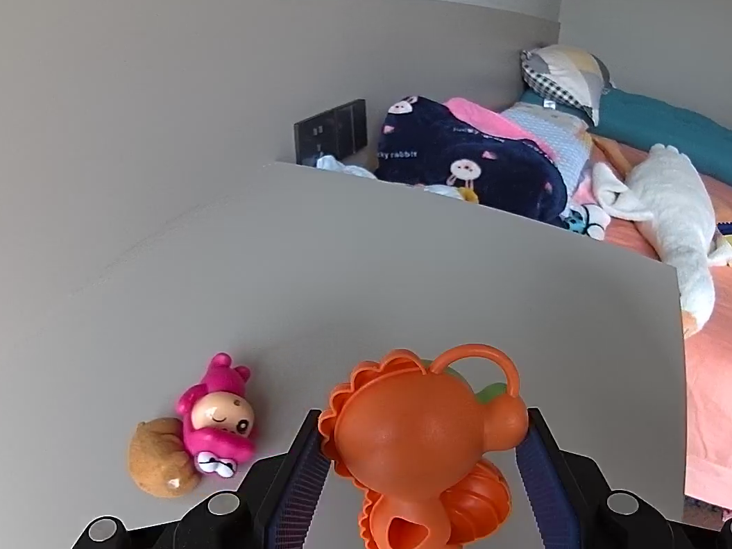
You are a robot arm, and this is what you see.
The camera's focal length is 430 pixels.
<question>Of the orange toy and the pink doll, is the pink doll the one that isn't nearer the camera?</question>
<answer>yes</answer>
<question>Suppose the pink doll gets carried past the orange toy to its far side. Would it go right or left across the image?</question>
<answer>right</answer>
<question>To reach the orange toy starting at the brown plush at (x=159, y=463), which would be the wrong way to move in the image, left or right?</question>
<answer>left</answer>
